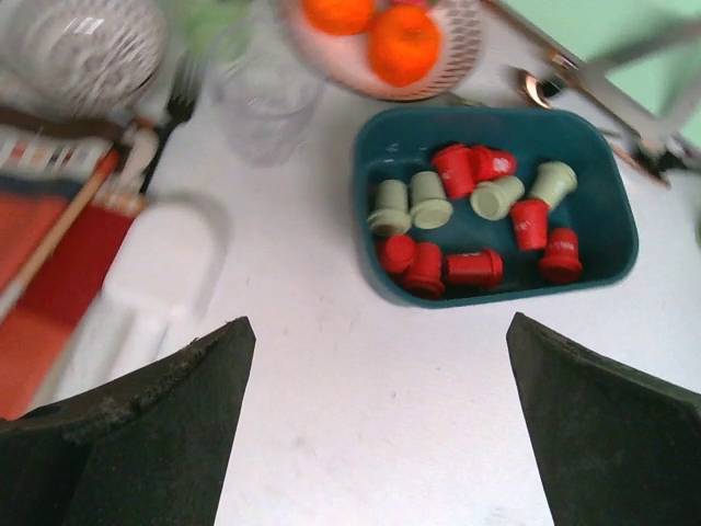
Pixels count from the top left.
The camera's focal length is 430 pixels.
Q1. what depth is the spot at (79, 479) at
In mm, please. Tell me briefly.
A1. The camera sees the spot at (79, 479) at a depth of 60 millimetres.

Q2. what depth is the spot at (459, 38) at
In mm, please. Tell me briefly.
A2. The camera sees the spot at (459, 38) at a depth of 427 millimetres.

Q3. what depth is the spot at (165, 230) at
In mm, please. Tell me briefly.
A3. The camera sees the spot at (165, 230) at a depth of 302 millimetres.

Q4. what depth is the spot at (582, 242) at
In mm, please. Tell me briefly.
A4. The camera sees the spot at (582, 242) at a depth of 411 millimetres.

Q5. what depth is the spot at (156, 448) at
In mm, please. Tell me briefly.
A5. The camera sees the spot at (156, 448) at a depth of 82 millimetres.

Q6. what depth is the spot at (425, 293) at
In mm, please. Tell me briefly.
A6. The camera sees the spot at (425, 293) at a depth of 349 millimetres.

